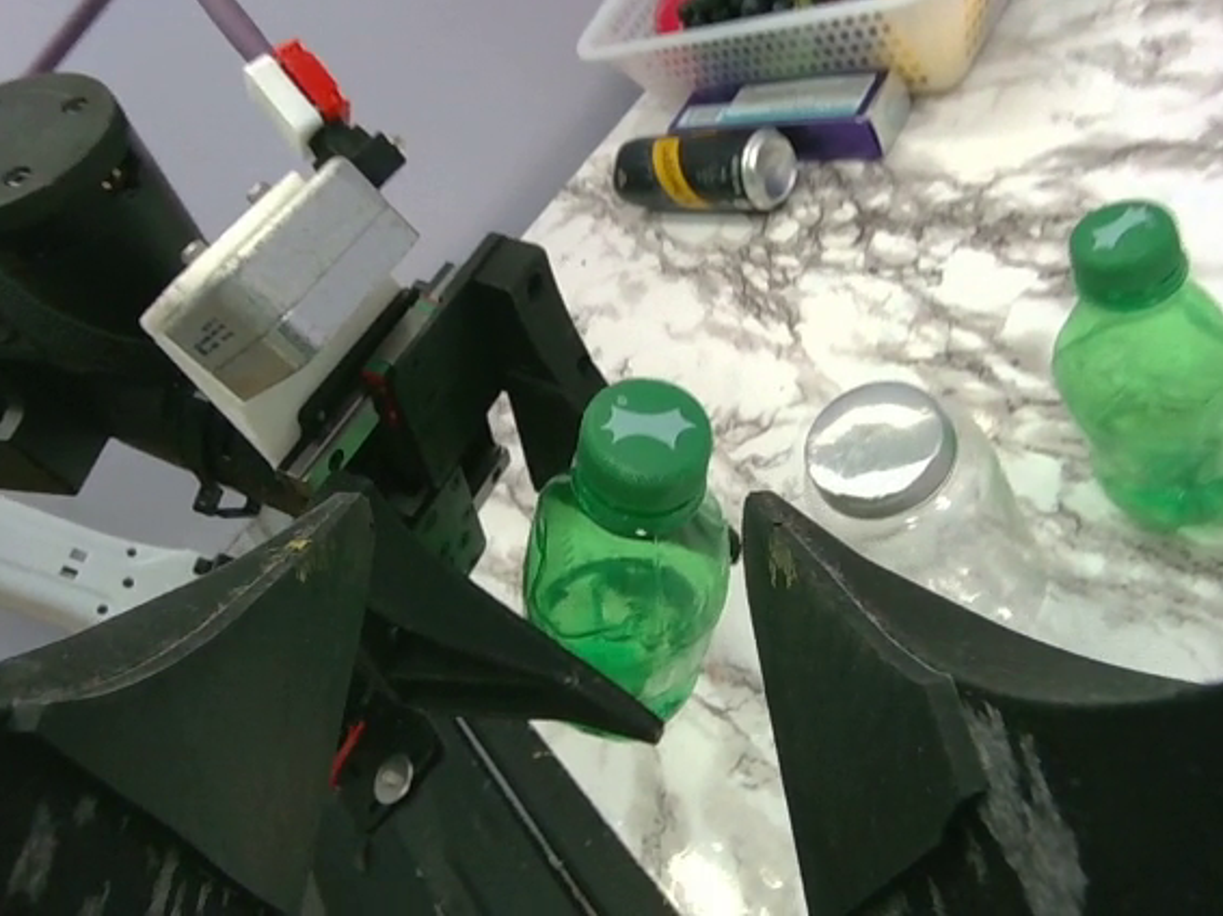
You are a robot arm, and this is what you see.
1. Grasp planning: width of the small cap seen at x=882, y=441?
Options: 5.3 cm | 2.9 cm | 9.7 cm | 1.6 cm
5.3 cm
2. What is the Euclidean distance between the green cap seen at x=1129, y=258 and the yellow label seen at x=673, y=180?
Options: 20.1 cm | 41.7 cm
41.7 cm
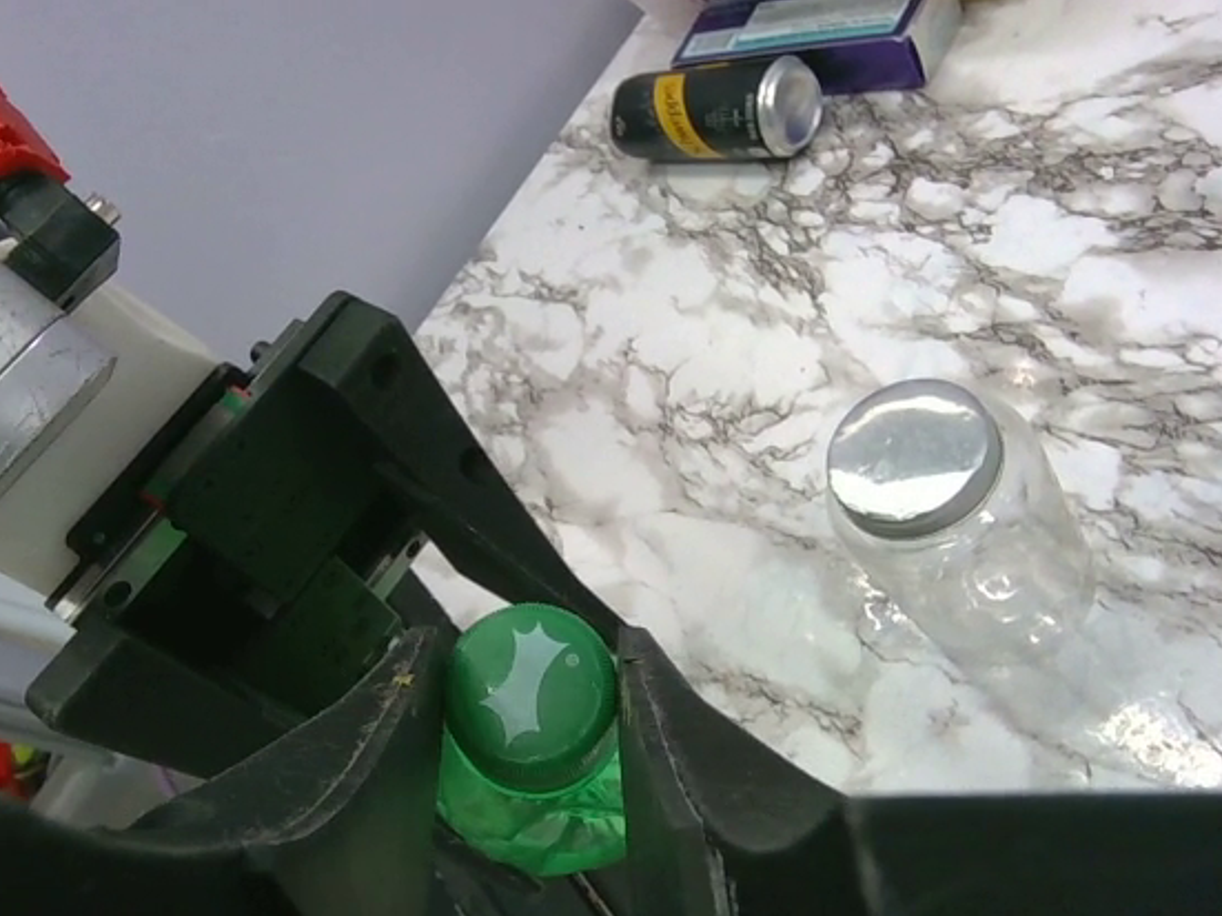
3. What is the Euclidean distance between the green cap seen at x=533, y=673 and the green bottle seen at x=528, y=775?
1.6 cm
